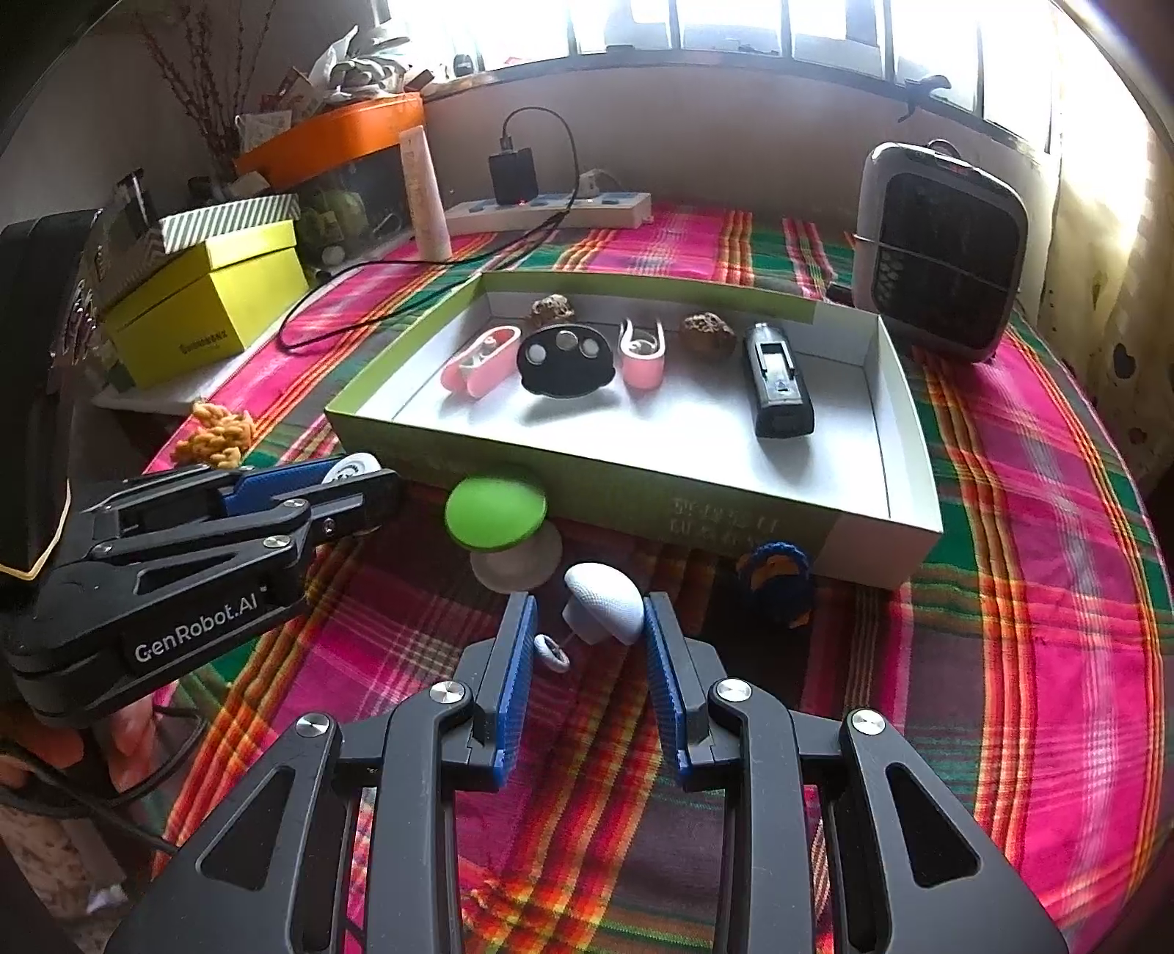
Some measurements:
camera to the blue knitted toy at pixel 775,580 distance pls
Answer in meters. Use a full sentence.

The blue knitted toy at pixel 775,580 lies at roughly 0.124 meters from the camera.

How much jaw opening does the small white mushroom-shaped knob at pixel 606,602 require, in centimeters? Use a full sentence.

A grasp on the small white mushroom-shaped knob at pixel 606,602 requires a jaw opening of about 2.0 centimeters.

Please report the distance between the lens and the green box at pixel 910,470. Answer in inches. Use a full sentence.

The range from the camera to the green box at pixel 910,470 is 5.3 inches.

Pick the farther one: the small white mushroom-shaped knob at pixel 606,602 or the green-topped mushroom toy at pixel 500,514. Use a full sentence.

Of the small white mushroom-shaped knob at pixel 606,602 and the green-topped mushroom toy at pixel 500,514, the one sitting further away is the green-topped mushroom toy.

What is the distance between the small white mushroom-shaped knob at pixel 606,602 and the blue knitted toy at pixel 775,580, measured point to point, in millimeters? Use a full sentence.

The distance of the small white mushroom-shaped knob at pixel 606,602 from the blue knitted toy at pixel 775,580 is about 53 millimeters.

